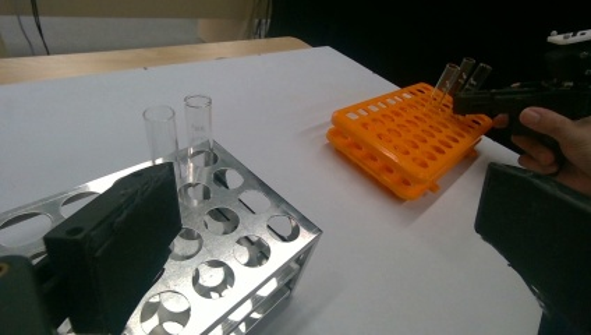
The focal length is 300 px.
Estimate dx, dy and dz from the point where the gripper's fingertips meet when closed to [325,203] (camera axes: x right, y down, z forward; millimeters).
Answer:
(20, 33, 184)

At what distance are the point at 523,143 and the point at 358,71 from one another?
310 millimetres

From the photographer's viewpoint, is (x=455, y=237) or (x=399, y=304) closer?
(x=399, y=304)

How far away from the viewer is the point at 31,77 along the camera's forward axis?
359 mm

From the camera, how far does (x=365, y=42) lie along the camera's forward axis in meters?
1.256

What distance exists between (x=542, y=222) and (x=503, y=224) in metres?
0.011

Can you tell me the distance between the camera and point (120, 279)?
0.064 metres

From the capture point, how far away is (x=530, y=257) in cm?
7.5

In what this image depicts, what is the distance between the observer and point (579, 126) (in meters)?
0.318

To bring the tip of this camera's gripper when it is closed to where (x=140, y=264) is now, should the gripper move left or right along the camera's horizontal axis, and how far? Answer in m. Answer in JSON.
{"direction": "left", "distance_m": 0.046}

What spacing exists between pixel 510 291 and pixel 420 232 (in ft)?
0.292

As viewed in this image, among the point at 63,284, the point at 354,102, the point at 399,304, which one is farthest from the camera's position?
the point at 354,102

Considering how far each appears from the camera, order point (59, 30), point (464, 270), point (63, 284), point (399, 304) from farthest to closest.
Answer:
1. point (59, 30)
2. point (464, 270)
3. point (399, 304)
4. point (63, 284)

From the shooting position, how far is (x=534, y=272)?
0.242ft

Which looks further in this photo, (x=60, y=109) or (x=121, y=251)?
(x=60, y=109)

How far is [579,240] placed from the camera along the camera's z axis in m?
0.064

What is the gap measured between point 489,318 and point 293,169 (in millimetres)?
215

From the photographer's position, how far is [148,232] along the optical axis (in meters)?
0.073

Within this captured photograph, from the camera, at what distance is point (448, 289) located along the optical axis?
0.834ft

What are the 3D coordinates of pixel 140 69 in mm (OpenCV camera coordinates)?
(-204, -130, 396)

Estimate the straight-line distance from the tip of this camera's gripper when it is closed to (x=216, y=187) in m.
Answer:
0.086

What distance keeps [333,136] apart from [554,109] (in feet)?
0.787

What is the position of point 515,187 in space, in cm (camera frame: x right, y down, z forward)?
(5.7, 0.5, 7.8)

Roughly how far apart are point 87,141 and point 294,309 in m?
0.238

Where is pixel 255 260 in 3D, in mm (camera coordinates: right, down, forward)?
(-20, 47, 153)

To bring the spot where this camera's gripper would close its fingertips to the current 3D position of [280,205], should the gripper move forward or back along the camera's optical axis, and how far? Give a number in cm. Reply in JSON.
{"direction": "forward", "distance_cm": 6.7}

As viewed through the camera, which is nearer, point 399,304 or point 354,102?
point 399,304
